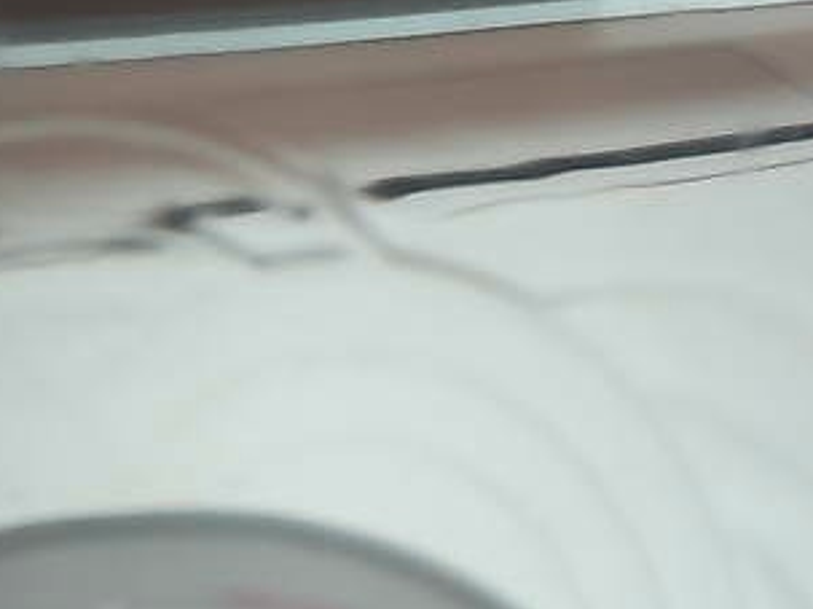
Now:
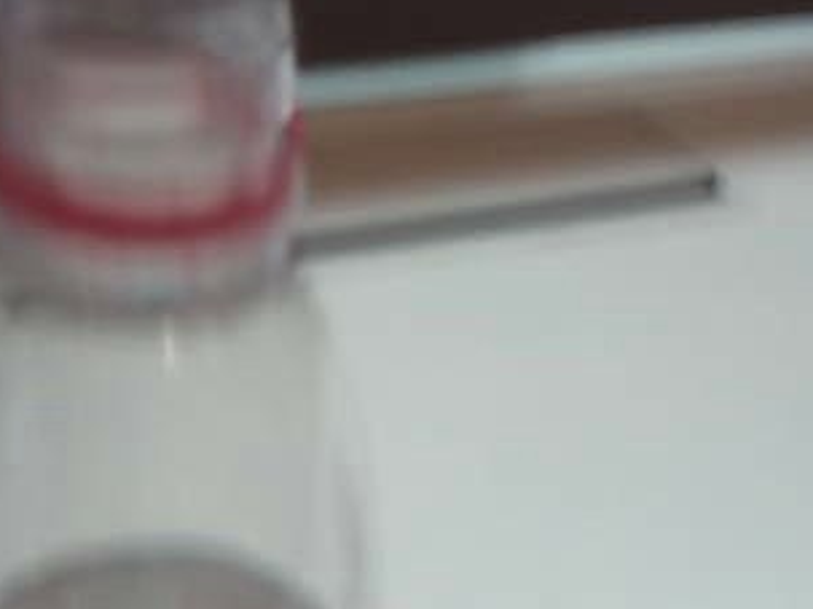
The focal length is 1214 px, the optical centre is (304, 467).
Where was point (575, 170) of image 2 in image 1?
[664, 105]
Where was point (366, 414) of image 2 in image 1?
[440, 382]
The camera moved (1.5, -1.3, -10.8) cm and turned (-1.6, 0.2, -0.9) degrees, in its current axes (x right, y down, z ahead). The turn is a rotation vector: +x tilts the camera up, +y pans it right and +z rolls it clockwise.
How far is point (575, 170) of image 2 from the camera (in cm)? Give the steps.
In image 1: (664, 105)
Lens distortion: small
With the camera's turn undone = (664, 105) rotated by (1.6, -0.2, 0.9) degrees = (668, 74)
Disparity in y = 74 - 170 = -96 px
Pixels from centre = 74 - 467 = -393 px
Depth = (focal length * move down - pixels from centre * move ahead) / disparity = (1214 * (-1.3) - (-393) * (-10.8)) / (-96) = (-1578.2 - 4244.4) / (-96) = -5822.6 / (-96) = 60.7 cm
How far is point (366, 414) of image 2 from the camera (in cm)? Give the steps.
In image 1: (440, 382)
Lens distortion: small
With the camera's turn undone = (440, 382) rotated by (1.6, -0.2, 0.9) degrees = (438, 350)
Disparity in x = 438 - 366 = 72 px
Pixels from centre = 438 - 304 = 134 px
Depth = (focal length * move right - pixels from centre * move ahead) / disparity = (1214 * 1.5 - 134 * (-10.8)) / 72 = (1821 - (-1447.2)) / 72 = 3268.2 / 72 = 45.4 cm
